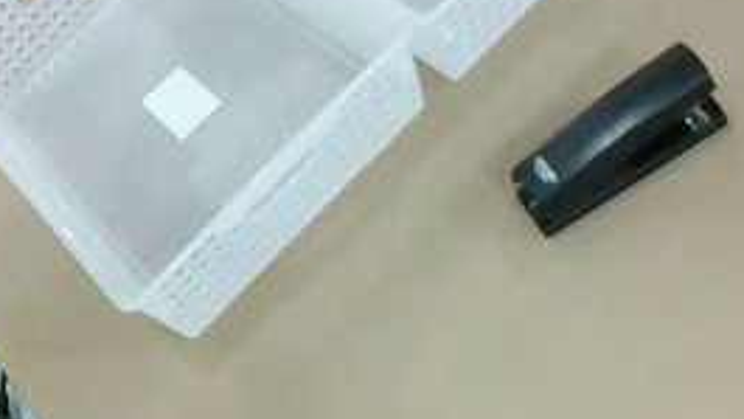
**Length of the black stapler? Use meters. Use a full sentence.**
The estimate for the length of the black stapler is 0.115m.

